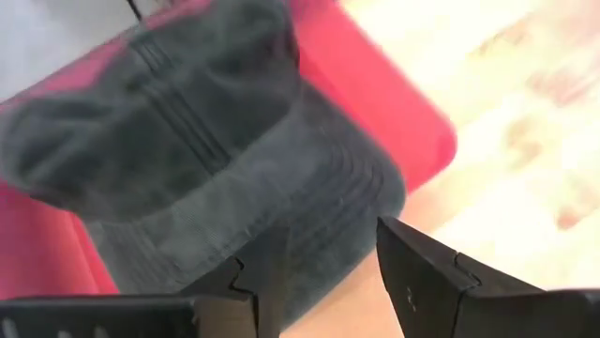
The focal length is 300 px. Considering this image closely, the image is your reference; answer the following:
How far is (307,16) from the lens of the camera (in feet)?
0.901

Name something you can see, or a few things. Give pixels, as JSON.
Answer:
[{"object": "dark hat", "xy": [207, 161]}]

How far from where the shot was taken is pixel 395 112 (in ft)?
0.782

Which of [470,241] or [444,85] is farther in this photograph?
[444,85]

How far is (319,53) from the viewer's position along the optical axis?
0.262 metres

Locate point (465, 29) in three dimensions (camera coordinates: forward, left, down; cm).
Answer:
(25.6, -13.8, -12.1)

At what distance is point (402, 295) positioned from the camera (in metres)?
0.084

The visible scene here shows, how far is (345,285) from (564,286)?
0.453 feet

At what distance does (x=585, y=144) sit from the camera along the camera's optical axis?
0.711 feet

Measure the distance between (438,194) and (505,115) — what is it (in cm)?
8.3

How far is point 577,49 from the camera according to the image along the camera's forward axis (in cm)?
24.0

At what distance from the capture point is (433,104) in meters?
0.237

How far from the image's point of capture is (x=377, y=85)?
247 mm

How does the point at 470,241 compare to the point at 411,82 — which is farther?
the point at 411,82

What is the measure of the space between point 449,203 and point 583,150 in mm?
105

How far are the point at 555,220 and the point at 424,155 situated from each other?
0.095 metres

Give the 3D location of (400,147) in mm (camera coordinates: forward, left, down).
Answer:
(229, -74, -18)

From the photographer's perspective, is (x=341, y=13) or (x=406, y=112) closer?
(x=406, y=112)
